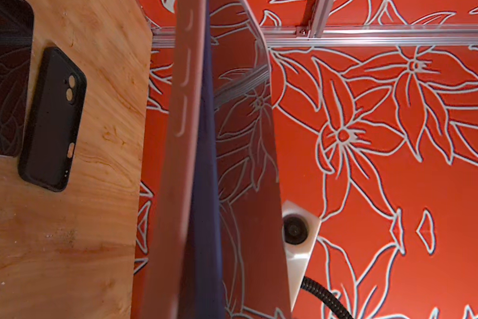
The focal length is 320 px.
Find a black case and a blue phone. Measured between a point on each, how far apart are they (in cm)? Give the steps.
Black case: pixel (53, 118), depth ≈ 37.3 cm
Blue phone: pixel (211, 228), depth ≈ 8.0 cm
Gap in the image plane ≈ 21.9 cm
Depth gap = 37.3 - 8.0 = 29.3 cm
Straight-line distance = √(gap in the image plane² + depth gap²) = √(21.9² + 29.3²) = 36.6 cm
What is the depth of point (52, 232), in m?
0.379
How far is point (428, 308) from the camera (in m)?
0.672
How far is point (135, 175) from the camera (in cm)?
64.0
